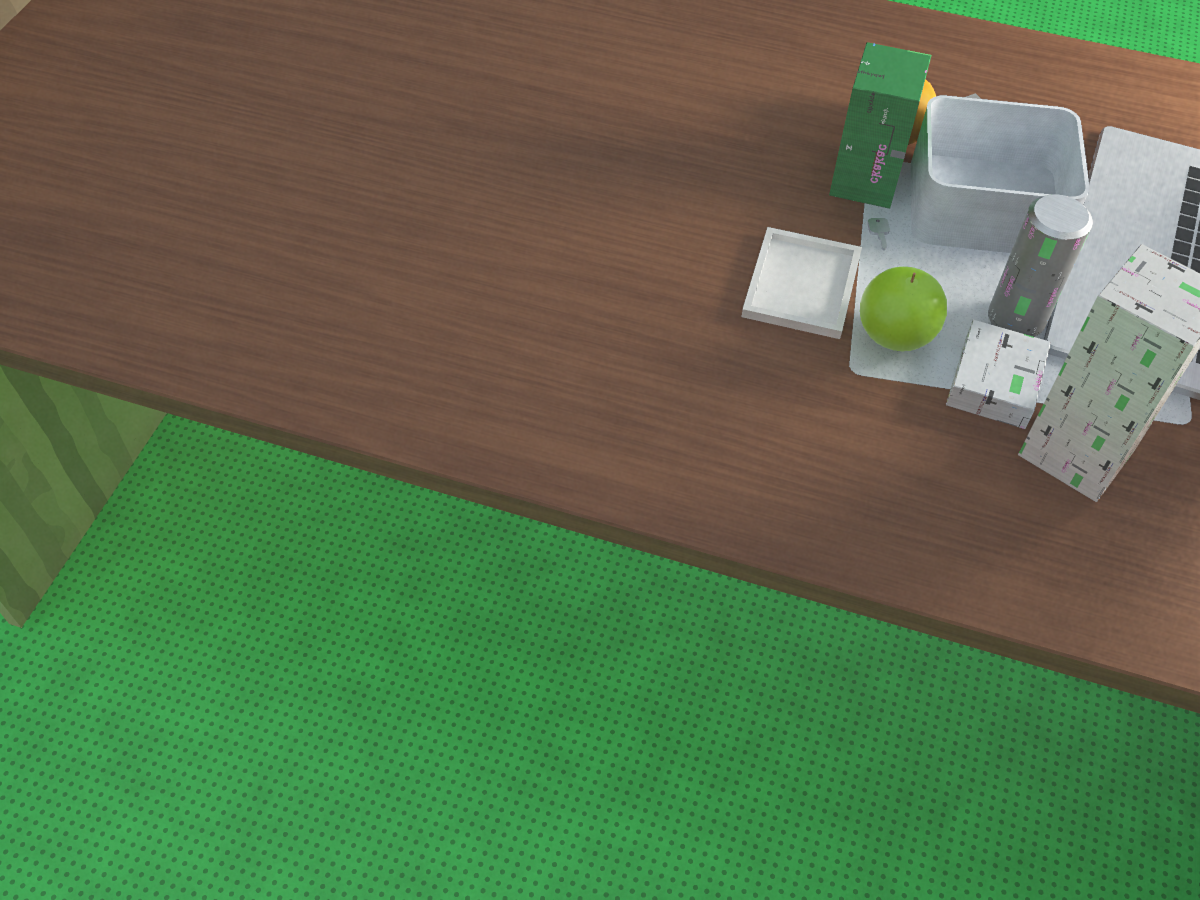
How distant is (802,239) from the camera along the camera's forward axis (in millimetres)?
1178

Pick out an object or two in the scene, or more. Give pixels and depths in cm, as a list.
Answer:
- bin (994,161): 125.7 cm
- key (879,229): 119.7 cm

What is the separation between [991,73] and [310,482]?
43.48 inches

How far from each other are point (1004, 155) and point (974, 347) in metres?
0.282

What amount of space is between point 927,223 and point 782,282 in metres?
0.154

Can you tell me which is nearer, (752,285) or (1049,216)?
(1049,216)

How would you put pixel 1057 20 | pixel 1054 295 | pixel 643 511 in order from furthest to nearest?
pixel 1057 20 > pixel 1054 295 > pixel 643 511

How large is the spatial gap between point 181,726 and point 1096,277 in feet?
4.074

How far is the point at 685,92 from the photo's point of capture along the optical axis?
1.320 m

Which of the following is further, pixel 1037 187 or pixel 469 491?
pixel 1037 187

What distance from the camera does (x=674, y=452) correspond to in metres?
1.045

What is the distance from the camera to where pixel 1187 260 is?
116.5 centimetres

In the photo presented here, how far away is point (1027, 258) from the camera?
3.436 ft

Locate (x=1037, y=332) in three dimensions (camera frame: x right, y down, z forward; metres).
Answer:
(0.397, -0.107, 1.115)

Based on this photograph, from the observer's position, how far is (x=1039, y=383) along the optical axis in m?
1.056

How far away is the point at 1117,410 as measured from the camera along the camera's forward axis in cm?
94.1

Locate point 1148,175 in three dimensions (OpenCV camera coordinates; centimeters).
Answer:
(55.1, -27.6, 123.4)

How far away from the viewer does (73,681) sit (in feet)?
5.451
